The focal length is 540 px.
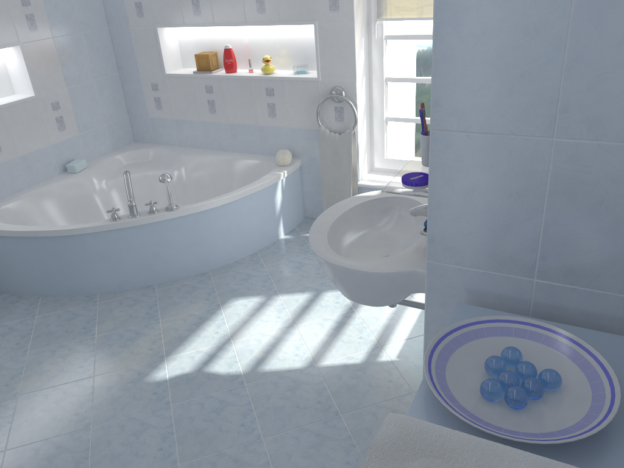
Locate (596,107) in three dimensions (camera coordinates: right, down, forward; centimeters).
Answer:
(54, -24, 103)

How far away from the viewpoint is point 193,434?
220cm

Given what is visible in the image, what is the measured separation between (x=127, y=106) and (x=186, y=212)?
163cm

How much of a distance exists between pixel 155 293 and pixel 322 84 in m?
1.65

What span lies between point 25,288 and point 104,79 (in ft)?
5.59

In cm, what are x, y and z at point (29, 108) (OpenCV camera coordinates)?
(-186, -83, 356)

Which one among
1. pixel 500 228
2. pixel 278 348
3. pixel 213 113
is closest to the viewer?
pixel 500 228

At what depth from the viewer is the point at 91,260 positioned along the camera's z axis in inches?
122

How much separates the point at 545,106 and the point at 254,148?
2.99m

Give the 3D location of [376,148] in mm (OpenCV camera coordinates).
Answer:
(437, -582, 3671)

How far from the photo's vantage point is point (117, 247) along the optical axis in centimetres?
310

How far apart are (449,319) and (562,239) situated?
36 cm

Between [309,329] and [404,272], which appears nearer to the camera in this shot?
[404,272]

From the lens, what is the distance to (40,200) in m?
3.61

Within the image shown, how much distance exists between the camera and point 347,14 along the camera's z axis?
3.17m

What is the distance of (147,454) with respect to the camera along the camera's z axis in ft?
6.98

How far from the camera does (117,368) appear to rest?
102 inches

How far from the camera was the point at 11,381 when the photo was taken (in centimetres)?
257

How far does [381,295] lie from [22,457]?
1609 mm

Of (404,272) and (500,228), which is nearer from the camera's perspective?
(500,228)

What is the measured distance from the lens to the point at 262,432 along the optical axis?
2.18 metres

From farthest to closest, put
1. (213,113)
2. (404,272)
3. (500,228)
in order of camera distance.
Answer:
(213,113) → (404,272) → (500,228)

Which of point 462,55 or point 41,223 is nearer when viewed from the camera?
point 462,55
